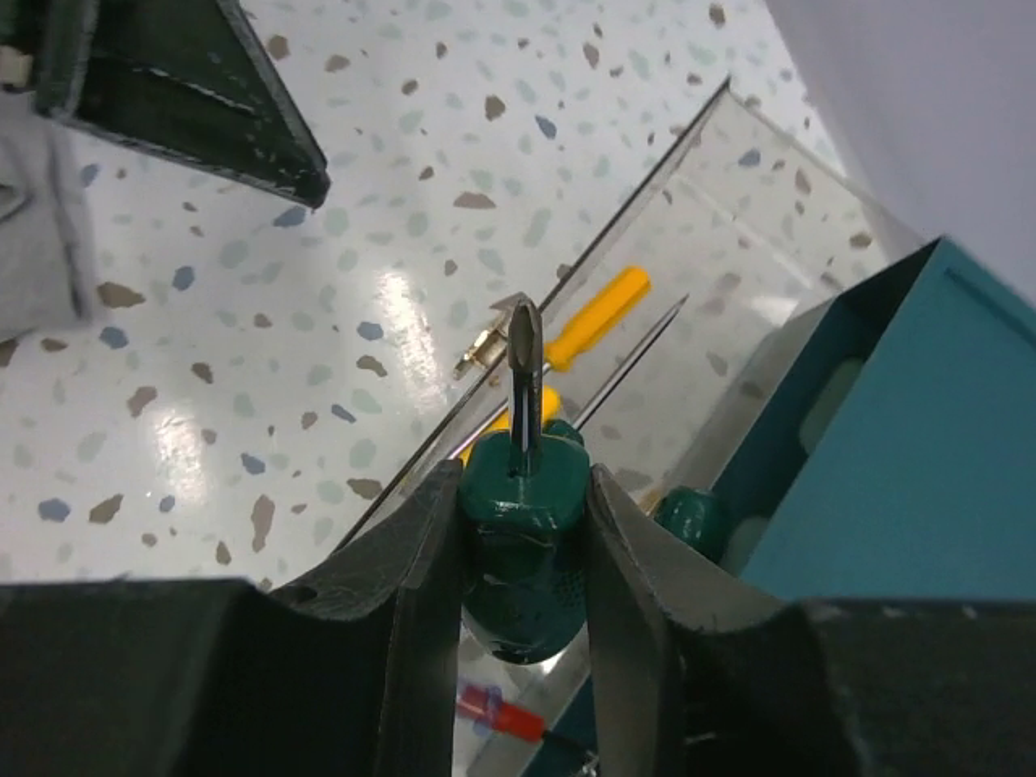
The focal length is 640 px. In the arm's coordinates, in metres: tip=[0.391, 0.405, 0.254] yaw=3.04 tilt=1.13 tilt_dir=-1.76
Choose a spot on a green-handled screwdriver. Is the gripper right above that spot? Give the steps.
Green-handled screwdriver: pixel (522, 543)
Where the gripper would land: (524, 475)
Gap right in the picture ~ -0.005 m
Gap up in the picture ~ -0.017 m
Picture right, in the arm's axes = (cos(yaw), sin(yaw)) = (cos(3.04), sin(3.04)) = (-0.995, 0.101)
Picture up, in the arm's axes = (-sin(yaw), cos(yaw)) = (-0.101, -0.995)
Move = gap right * picture right + gap up * picture up = -0.005 * (-0.995, 0.101) + (-0.017) * (-0.101, -0.995) = (0.007, 0.016) m
New position = tip + move = (0.391, 0.405) + (0.007, 0.016) = (0.398, 0.421) m
Length of the move = sqrt(0.007**2 + 0.016**2) = 0.017 m
Lined up (within 0.02 m)? 0.017 < 0.02, so yes
